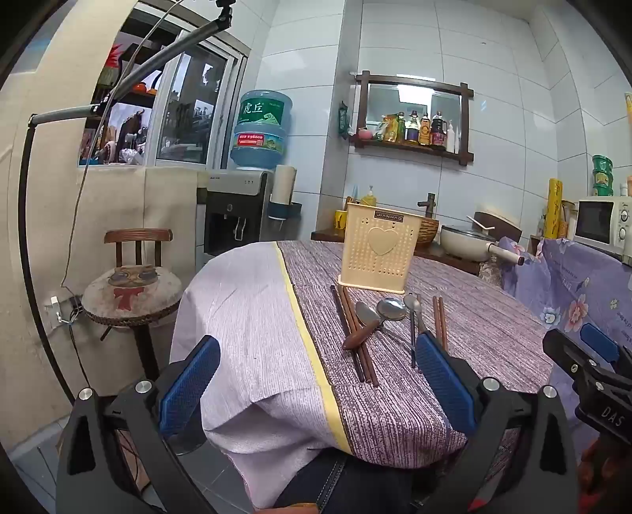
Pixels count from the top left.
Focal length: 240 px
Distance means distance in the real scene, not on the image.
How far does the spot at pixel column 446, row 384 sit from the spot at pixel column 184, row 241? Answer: 44.6 inches.
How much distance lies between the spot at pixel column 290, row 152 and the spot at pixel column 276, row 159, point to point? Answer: 5.1 inches.
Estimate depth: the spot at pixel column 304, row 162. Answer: 43.8 inches.
